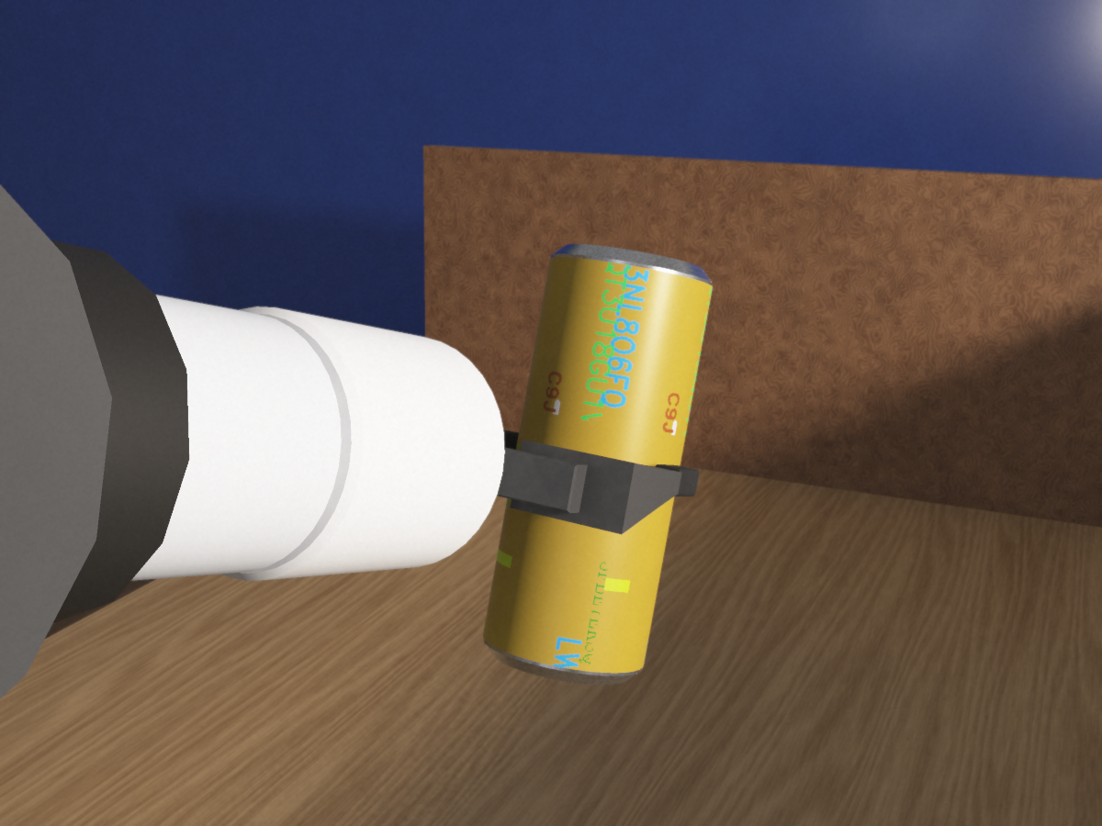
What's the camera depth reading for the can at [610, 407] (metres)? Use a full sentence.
The distance from the camera to the can at [610, 407] is 0.39m.
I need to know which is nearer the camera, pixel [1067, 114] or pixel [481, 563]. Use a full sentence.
Depth-wise, of pixel [1067, 114] and pixel [481, 563], the nearer is pixel [481, 563].
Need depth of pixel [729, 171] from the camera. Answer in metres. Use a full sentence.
Pixel [729, 171] sits 1.49m from the camera.
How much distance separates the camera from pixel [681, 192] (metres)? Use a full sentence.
In camera coordinates, pixel [681, 192] has a depth of 1.52m.
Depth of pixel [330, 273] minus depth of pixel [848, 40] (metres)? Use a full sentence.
The front-to-back separation from pixel [848, 40] back to pixel [330, 273] is 0.55m.
